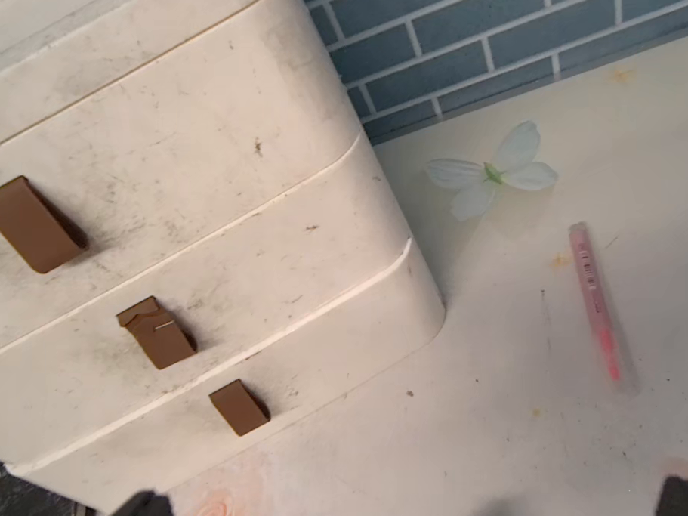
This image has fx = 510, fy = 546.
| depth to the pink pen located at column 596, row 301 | 31 centimeters |
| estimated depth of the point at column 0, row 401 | 30 centimeters |
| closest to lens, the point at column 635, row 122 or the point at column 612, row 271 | The point at column 612, row 271 |
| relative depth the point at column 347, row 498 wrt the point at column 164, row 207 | 8 centimeters |
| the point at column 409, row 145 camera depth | 48 centimeters |
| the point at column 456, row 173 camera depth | 44 centimeters |
